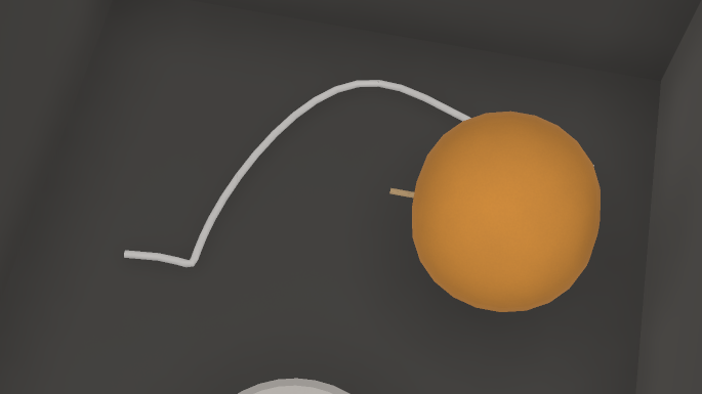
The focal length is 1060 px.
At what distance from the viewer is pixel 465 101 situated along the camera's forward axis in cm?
51.1

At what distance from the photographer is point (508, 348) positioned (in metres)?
0.457

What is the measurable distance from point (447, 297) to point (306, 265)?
2.53 inches

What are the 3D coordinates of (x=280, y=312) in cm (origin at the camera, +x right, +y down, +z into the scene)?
(-3.1, 5.1, 46.4)

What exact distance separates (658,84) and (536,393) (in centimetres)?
17.0

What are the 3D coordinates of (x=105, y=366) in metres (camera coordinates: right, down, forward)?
(-0.105, 0.072, 0.453)

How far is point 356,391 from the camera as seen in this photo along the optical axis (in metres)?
0.449

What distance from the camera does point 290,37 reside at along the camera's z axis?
52.7 cm

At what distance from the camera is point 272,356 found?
0.455m

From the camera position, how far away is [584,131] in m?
0.504

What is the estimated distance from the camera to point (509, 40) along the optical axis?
20.14 inches

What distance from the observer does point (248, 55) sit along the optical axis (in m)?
0.522

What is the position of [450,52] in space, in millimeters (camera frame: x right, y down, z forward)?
(49, -72, 523)

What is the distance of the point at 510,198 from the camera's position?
39.9 cm

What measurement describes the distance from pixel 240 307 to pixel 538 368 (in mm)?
132
